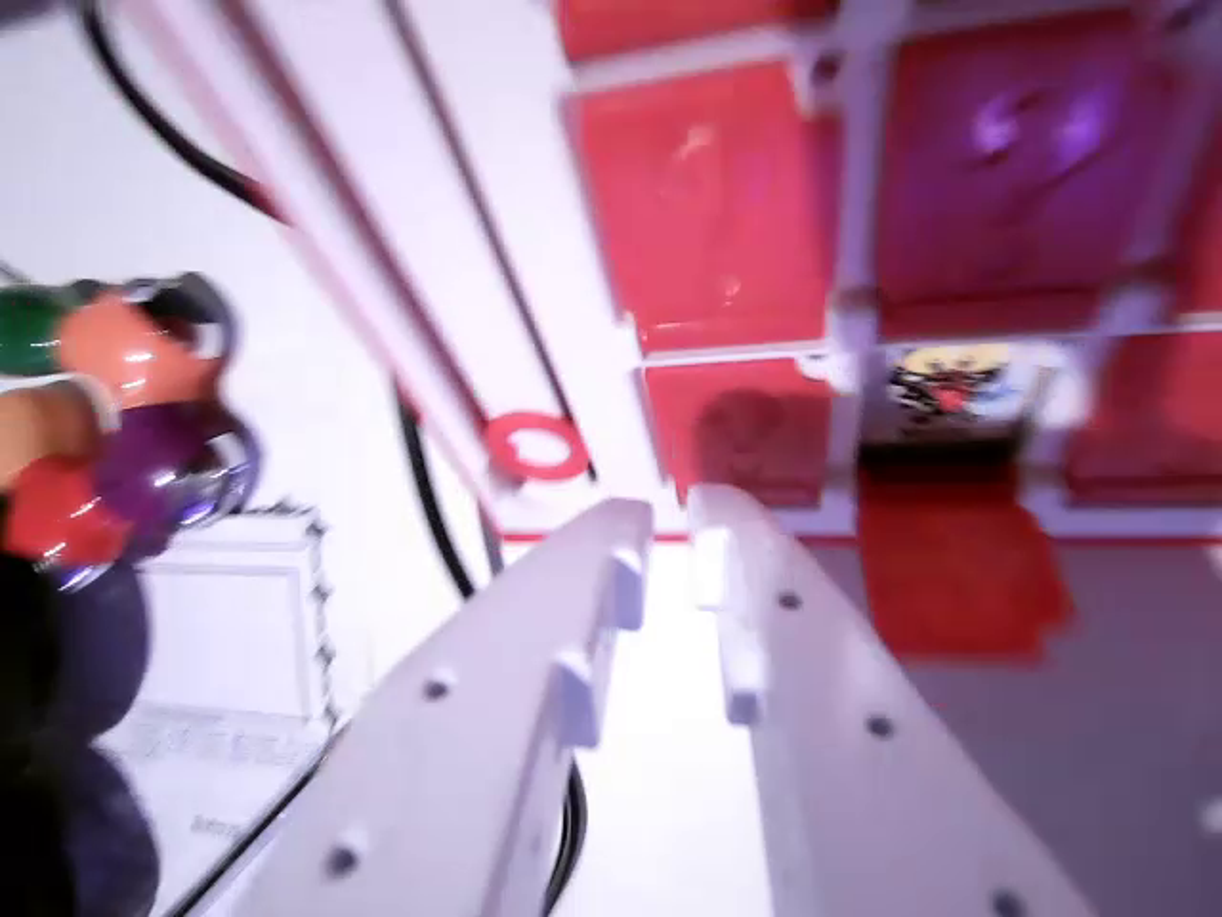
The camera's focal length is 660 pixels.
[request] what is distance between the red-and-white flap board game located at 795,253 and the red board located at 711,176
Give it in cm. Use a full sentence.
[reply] Between the red-and-white flap board game located at 795,253 and the red board located at 711,176, the distance is 1.4 cm.
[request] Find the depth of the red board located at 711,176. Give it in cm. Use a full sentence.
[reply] The red board located at 711,176 is at a depth of 7.3 cm.
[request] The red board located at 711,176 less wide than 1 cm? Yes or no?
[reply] no
